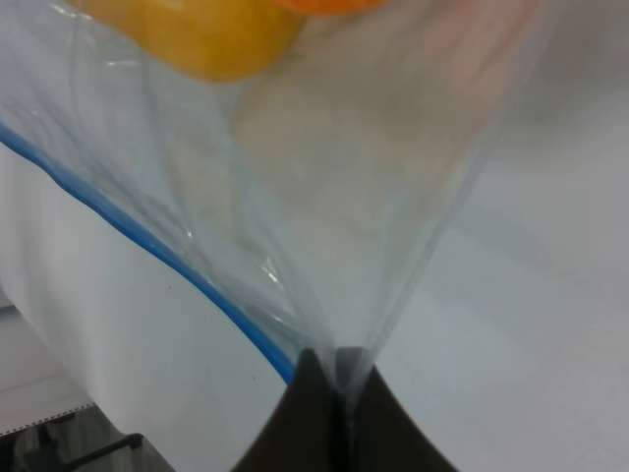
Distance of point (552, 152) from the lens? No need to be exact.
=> 0.17 m
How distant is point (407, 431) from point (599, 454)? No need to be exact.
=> 0.11 m
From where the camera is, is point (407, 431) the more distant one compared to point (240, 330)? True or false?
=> false
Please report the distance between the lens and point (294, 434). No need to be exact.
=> 0.09 m
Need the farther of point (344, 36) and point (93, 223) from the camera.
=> point (93, 223)
